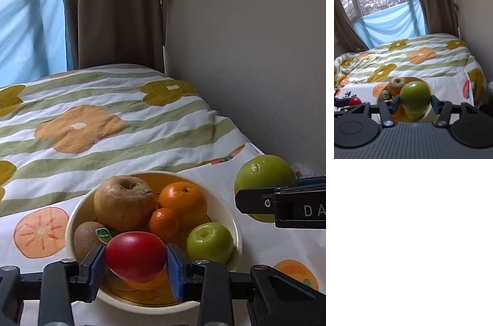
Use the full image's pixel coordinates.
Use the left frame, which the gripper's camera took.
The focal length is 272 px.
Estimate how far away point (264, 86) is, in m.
0.837
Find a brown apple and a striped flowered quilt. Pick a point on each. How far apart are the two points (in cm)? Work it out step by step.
Brown apple: pixel (123, 202), depth ≈ 28.7 cm
Striped flowered quilt: pixel (39, 127), depth ≈ 86.3 cm
Gap in the image plane ≈ 38.6 cm
Depth gap = 86.3 - 28.7 = 57.6 cm
Straight-line distance = √(gap in the image plane² + depth gap²) = √(38.6² + 57.6²) = 69.3 cm
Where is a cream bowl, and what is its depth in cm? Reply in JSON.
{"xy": [82, 206], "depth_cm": 32.9}
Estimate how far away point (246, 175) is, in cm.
20.2
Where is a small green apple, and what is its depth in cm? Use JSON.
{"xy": [209, 242], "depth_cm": 26.4}
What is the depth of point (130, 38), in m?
1.332
